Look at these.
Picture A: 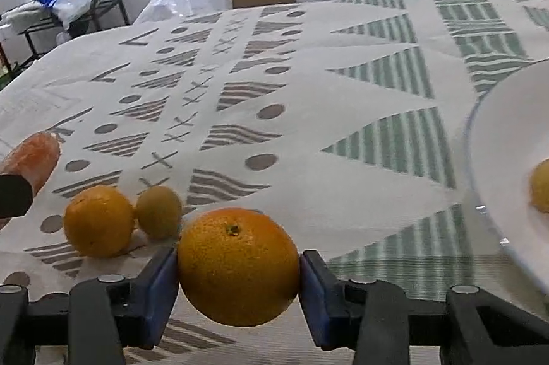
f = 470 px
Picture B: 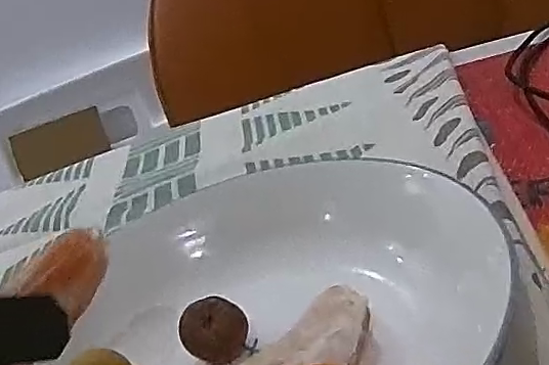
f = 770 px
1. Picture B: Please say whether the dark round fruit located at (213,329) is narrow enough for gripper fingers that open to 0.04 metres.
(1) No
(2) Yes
(2) Yes
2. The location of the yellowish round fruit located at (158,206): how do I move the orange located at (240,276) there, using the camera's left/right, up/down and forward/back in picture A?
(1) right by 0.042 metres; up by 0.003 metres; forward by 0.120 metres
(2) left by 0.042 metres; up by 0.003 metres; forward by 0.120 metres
(2) left by 0.042 metres; up by 0.003 metres; forward by 0.120 metres
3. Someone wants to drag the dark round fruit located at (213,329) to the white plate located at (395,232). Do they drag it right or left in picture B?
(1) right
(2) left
(1) right
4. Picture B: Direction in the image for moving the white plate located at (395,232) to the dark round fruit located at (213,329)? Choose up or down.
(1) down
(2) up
(1) down
